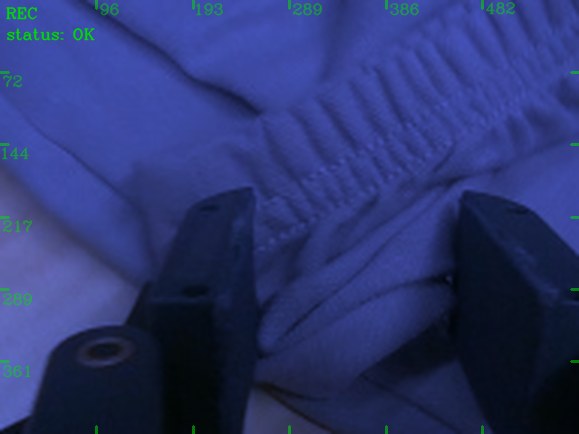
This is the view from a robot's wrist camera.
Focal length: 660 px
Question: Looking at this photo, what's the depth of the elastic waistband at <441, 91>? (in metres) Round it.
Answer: 0.11

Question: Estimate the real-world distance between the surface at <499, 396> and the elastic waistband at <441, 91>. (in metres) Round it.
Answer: 0.05

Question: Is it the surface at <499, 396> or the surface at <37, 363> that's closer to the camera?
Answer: surface at <499, 396>

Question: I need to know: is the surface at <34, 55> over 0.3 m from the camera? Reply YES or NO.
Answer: NO

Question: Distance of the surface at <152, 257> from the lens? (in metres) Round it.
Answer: 0.10

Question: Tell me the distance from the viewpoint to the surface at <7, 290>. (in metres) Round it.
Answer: 0.12

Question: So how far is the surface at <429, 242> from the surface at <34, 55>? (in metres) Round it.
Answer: 0.08

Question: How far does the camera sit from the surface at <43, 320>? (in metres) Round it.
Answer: 0.11

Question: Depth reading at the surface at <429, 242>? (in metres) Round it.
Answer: 0.10

